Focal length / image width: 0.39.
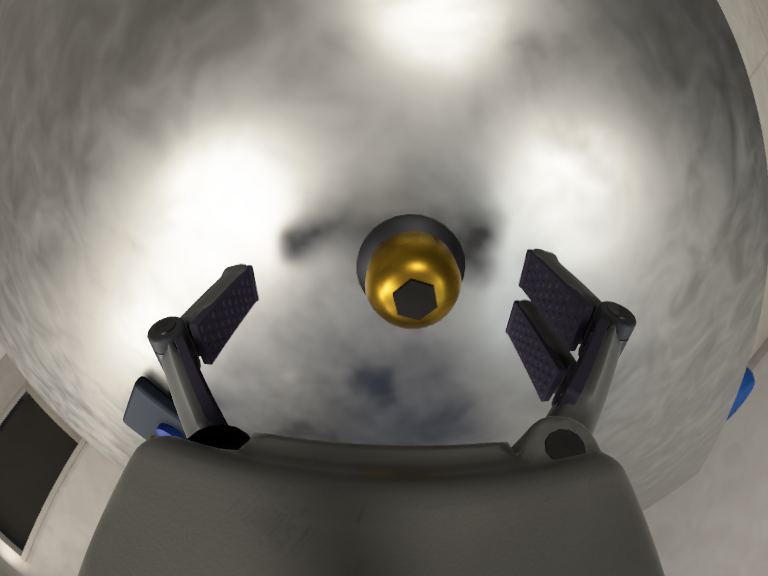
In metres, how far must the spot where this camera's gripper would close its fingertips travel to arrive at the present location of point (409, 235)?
0.03

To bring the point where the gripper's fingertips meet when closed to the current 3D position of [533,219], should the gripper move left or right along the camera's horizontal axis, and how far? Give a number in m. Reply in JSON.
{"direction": "right", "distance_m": 0.077}

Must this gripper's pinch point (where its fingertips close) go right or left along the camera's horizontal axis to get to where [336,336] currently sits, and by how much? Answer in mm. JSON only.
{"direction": "left", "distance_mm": 30}

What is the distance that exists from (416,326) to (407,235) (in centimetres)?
4.2

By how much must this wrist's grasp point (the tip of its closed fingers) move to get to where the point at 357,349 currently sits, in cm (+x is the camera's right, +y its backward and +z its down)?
(-1.7, -5.2, 3.9)

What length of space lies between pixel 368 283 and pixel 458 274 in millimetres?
40

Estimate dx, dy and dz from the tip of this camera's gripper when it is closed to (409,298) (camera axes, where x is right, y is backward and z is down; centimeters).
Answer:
(1.0, 0.7, 0.5)

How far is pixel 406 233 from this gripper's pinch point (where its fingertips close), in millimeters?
26

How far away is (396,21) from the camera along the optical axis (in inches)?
3.75

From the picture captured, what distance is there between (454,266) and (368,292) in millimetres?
39

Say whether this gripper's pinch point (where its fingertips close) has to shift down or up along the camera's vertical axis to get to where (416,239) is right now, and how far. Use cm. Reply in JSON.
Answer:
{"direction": "up", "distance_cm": 2.0}

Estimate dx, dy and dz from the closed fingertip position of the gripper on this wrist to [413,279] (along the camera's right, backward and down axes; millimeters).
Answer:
(11, 10, -3)

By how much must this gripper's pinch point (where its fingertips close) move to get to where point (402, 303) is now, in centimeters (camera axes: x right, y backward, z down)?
(0.7, 0.6, 0.7)

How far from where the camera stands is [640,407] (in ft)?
0.75

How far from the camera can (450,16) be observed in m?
0.09

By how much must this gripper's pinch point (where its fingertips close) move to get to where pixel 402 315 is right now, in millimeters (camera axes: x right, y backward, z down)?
(7, 3, 12)

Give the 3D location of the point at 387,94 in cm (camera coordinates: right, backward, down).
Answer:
(0.2, -11.3, -8.6)

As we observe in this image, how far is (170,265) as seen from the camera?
0.514 ft

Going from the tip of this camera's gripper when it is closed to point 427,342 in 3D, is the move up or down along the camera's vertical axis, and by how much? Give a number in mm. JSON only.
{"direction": "down", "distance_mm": 34}

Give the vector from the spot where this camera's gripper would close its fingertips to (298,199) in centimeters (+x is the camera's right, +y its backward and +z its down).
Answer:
(-4.3, -0.7, -4.3)
